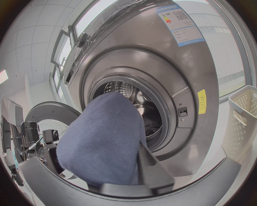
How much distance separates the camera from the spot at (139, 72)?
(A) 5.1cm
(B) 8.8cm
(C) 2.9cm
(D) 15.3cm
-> D
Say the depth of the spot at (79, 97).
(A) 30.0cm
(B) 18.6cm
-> A
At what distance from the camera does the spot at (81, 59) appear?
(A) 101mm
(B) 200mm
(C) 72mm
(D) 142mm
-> B
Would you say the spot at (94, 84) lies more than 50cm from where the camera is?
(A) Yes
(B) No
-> B
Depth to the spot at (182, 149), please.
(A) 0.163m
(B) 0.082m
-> A
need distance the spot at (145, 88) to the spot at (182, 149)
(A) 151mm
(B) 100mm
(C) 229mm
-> C
